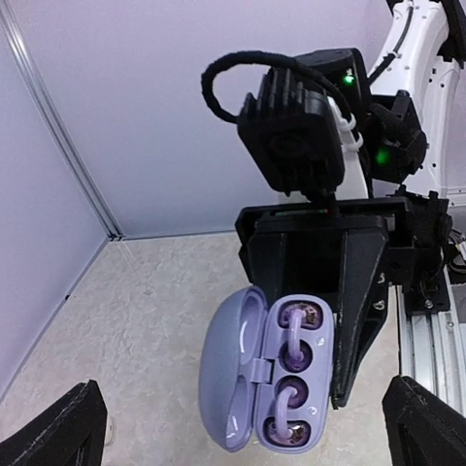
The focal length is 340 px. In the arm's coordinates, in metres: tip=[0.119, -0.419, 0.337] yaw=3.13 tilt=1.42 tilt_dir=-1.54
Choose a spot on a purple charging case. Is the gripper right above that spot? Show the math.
Purple charging case: pixel (243, 373)
Spot straight below the gripper: (267, 438)
Gap right in the image ≈ -0.003 m
Gap up in the image ≈ 0.018 m
Image right, in the arm's axes = (cos(yaw), sin(yaw)) = (cos(3.13), sin(3.13)) = (-1.000, 0.012)
Image up, in the arm's axes = (-sin(yaw), cos(yaw)) = (-0.012, -1.000)
Move = gap right · image right + gap up · image up = -0.003 · (-1.000, 0.012) + 0.018 · (-0.012, -1.000) = (0.003, -0.018) m
Goal = tip + move = (0.119, -0.419) + (0.003, -0.018) = (0.122, -0.437) m
Length of the move = √(0.003² + (-0.018)²) = 0.018 m
Lined up (within 0.02 m)? 0.018 < 0.02, so yes
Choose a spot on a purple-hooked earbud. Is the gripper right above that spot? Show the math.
Purple-hooked earbud: pixel (312, 317)
Spot straight below the gripper: (267, 438)
Gap right in the image ≈ 0.025 m
Gap up in the image ≈ 0.037 m
Image right, in the arm's axes = (cos(yaw), sin(yaw)) = (cos(3.13), sin(3.13)) = (-1.000, 0.012)
Image up, in the arm's axes = (-sin(yaw), cos(yaw)) = (-0.012, -1.000)
Move = gap right · image right + gap up · image up = 0.025 · (-1.000, 0.012) + 0.037 · (-0.012, -1.000) = (-0.025, -0.037) m
Goal = tip + move = (0.119, -0.419) + (-0.025, -0.037) = (0.094, -0.456) m
Length of the move = √((-0.025)² + (-0.037)²) = 0.045 m
Lined up (within 0.02 m)? 0.045 ≥ 0.02, so no
